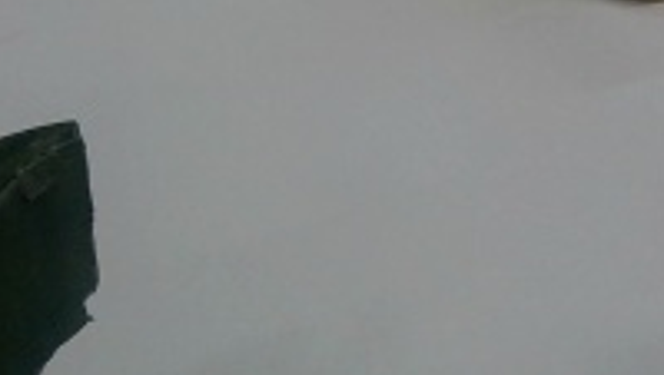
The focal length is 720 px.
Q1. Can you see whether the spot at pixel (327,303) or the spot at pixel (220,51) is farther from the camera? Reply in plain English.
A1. I'd go with the spot at pixel (220,51).

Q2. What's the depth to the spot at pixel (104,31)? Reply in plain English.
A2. 32.1cm or so.

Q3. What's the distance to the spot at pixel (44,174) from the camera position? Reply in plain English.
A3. Around 7.9cm.

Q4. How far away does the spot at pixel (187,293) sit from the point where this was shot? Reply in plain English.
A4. The camera is 21.8cm from the spot at pixel (187,293).

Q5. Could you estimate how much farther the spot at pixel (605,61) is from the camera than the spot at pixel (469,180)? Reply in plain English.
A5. By about 4.7cm.

